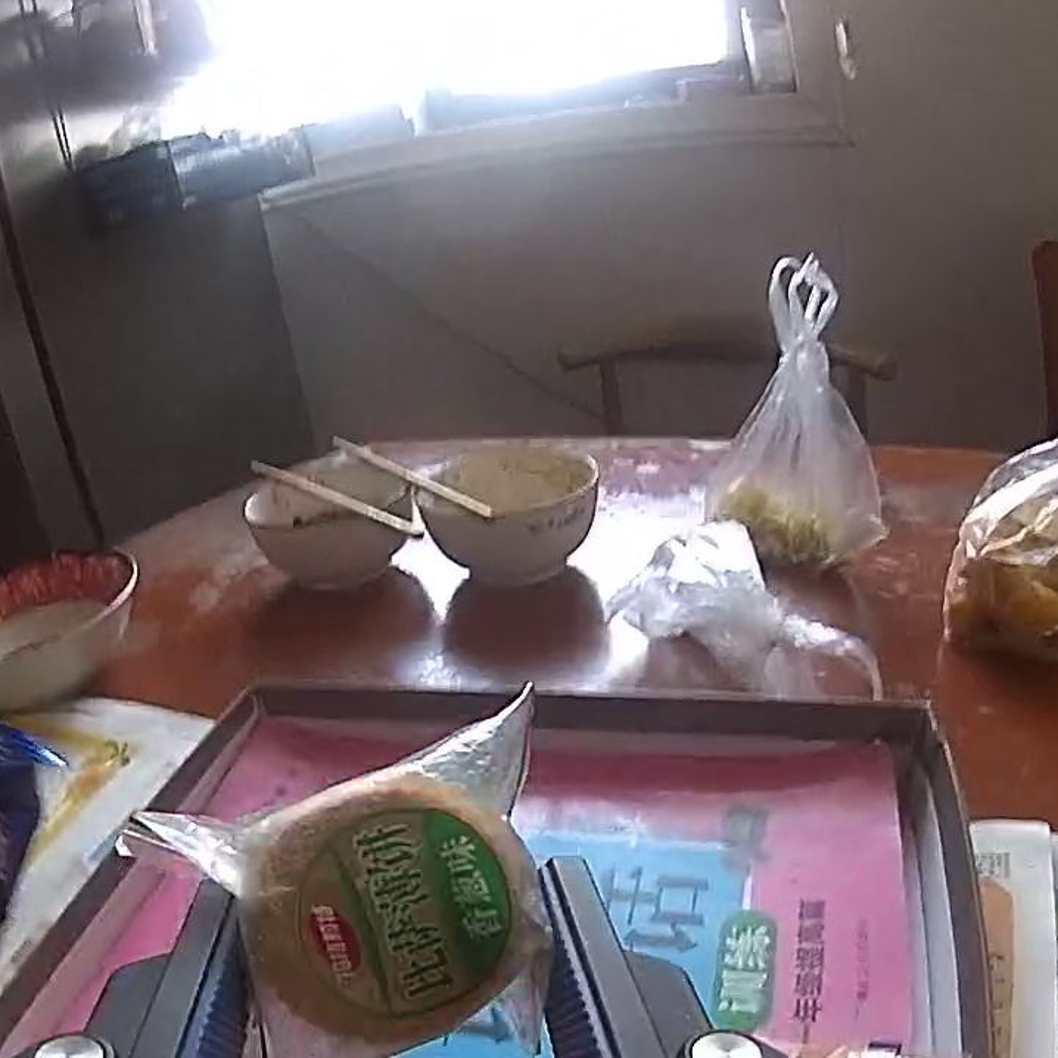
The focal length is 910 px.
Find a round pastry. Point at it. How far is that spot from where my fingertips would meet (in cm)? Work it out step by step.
Where the fingertips would meet: at (409, 901), depth ~ 12.9 cm
Round pastry: at (382, 920), depth ~ 10.2 cm
Ahead = object depth - fingertip depth = 10.2 - 12.9 = -2.7 cm
Right of the fingertips ~ -0.3 cm
Down from the fingertips ~ -0.5 cm
Straight-line distance = sqrt(ahead**2 + right**2 + down**2) = sqrt((-2.7)**2 + (-0.3)**2 + (-0.5)**2) = 2.8 cm
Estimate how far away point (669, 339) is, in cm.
122.9
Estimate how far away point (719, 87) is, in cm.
106.3
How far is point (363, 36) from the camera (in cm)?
119.9
